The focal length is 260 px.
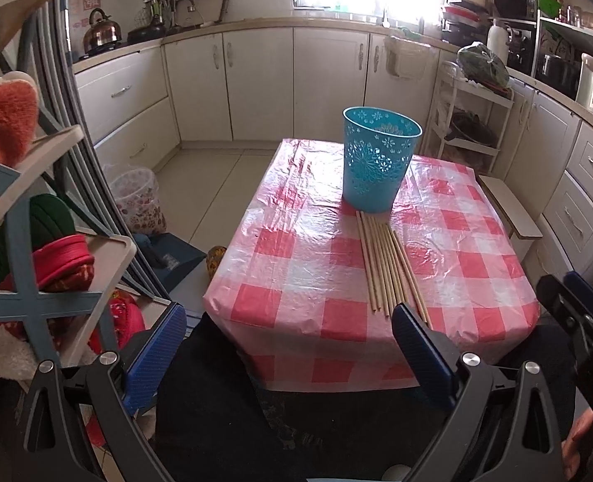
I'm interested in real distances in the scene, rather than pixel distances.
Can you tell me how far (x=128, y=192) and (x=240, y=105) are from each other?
78.6 cm

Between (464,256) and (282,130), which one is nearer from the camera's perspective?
(464,256)

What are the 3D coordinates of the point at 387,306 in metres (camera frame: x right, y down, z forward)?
(0.118, 0.085, 0.310)

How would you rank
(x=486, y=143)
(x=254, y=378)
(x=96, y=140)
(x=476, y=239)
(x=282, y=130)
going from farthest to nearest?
(x=282, y=130)
(x=486, y=143)
(x=96, y=140)
(x=476, y=239)
(x=254, y=378)

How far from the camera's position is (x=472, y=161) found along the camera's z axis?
1093mm

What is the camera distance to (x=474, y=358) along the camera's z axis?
0.215 ft

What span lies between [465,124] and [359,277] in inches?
48.65

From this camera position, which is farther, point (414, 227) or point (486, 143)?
point (486, 143)

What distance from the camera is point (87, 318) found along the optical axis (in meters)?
0.204

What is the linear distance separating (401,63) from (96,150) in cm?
141.3

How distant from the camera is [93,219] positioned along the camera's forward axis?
0.894 ft

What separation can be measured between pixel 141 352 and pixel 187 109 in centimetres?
161.0

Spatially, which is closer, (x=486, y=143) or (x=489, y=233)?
(x=489, y=233)

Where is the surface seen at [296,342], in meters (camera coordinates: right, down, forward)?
(0.001, 0.126, 0.300)

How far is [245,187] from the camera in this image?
125.4 centimetres

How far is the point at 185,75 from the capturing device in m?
1.137

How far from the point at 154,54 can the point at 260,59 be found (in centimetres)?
61.3

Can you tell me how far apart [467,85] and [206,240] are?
52.51 inches

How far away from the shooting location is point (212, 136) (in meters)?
1.442

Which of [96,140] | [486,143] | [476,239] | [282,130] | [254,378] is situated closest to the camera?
[254,378]

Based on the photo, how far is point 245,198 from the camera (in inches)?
46.99

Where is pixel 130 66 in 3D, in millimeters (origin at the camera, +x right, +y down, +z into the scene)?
(-804, -846, 827)

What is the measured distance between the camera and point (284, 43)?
0.995 m
